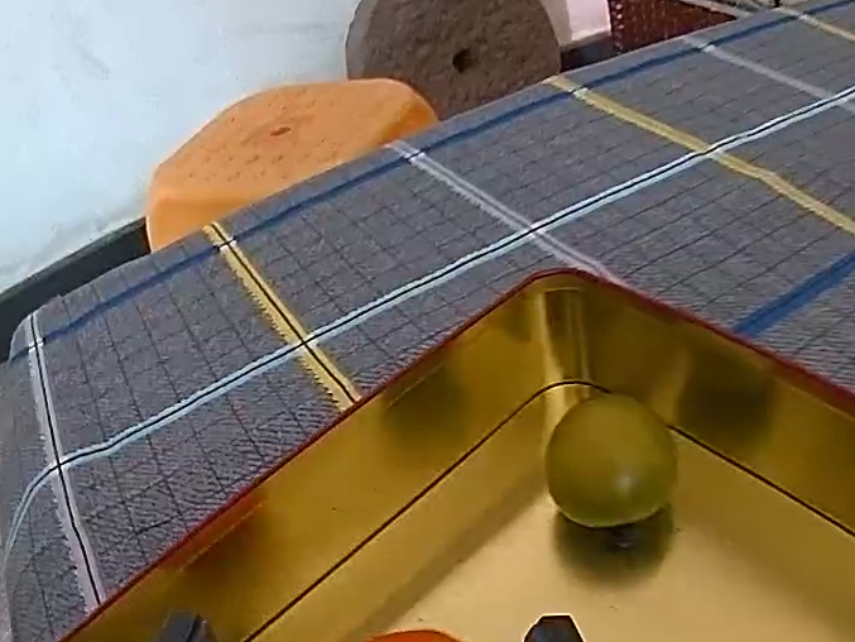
<question>What's the actual width across the green fruit? Answer in centimetres. A rough figure will do. Return JSON.</question>
<answer>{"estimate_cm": 4}</answer>
